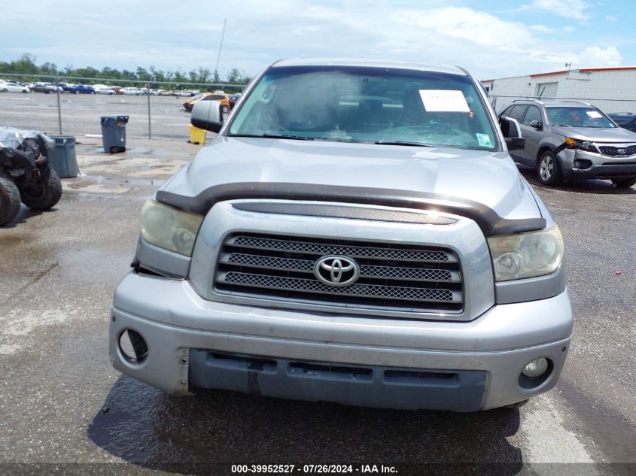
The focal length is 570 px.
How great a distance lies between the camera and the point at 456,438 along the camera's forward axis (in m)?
2.91

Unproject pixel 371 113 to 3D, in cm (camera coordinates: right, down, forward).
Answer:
(36, -83, 381)

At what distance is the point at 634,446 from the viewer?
9.68 feet

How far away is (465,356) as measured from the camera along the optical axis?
230 centimetres

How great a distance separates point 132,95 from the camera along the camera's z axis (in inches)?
1485

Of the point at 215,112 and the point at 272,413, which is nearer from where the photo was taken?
the point at 272,413

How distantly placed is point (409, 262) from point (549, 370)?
811mm

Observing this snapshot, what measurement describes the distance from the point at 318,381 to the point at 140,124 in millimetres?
22873

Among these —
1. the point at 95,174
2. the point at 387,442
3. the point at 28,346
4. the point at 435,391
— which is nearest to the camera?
the point at 435,391

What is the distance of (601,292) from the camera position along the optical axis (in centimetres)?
536

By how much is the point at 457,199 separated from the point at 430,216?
0.16 metres

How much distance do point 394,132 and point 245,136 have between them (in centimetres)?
95

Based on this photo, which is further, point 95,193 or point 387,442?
point 95,193

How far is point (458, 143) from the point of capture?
143 inches

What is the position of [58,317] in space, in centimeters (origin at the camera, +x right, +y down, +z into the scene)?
(-189, 58, 416)

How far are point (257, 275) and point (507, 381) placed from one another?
1.14 m

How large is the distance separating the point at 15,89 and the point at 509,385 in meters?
56.5

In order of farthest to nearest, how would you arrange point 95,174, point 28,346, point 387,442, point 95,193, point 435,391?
point 95,174
point 95,193
point 28,346
point 387,442
point 435,391

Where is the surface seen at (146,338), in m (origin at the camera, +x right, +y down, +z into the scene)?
(-0.73, 0.43, 2.43)

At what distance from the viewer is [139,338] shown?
254 centimetres

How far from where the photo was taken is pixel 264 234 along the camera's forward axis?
2377 mm

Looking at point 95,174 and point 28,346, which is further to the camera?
point 95,174

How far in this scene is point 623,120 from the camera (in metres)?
19.3
